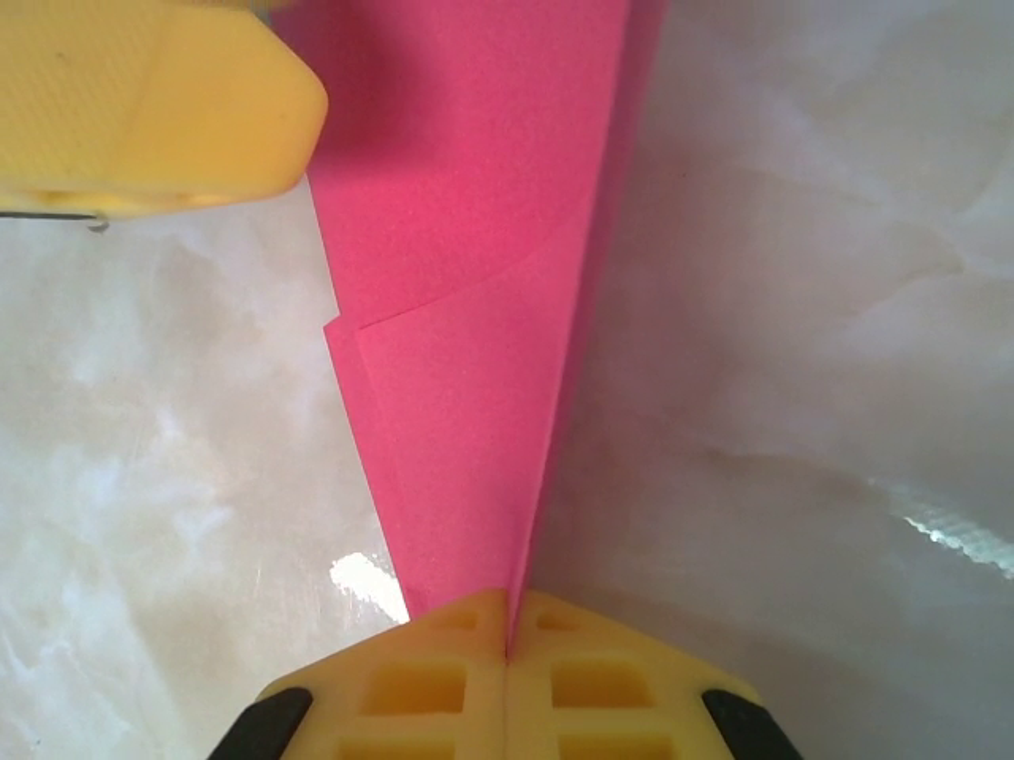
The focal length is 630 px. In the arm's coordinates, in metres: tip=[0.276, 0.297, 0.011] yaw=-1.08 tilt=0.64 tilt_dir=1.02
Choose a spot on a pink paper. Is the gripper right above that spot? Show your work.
Pink paper: pixel (466, 170)
Going straight down, the gripper lands at: (515, 619)
Error right in the image ≈ -0.007 m
Error up in the image ≈ 0.070 m
Image right, in the arm's axes = (cos(yaw), sin(yaw)) = (cos(-1.08), sin(-1.08)) = (0.471, -0.882)
Image up, in the arm's axes = (-sin(yaw), cos(yaw)) = (0.882, 0.471)
Move = error right × image right + error up × image up = -0.007 × (0.471, -0.882) + 0.070 × (0.882, 0.471) = (0.058, 0.039) m
Goal = tip + move = (0.276, 0.297) + (0.058, 0.039) = (0.334, 0.336) m
Length of the move = √(0.058² + 0.039²) = 0.070 m
Lined up (within 0.02 m)? 0.070 ≥ 0.02, so no
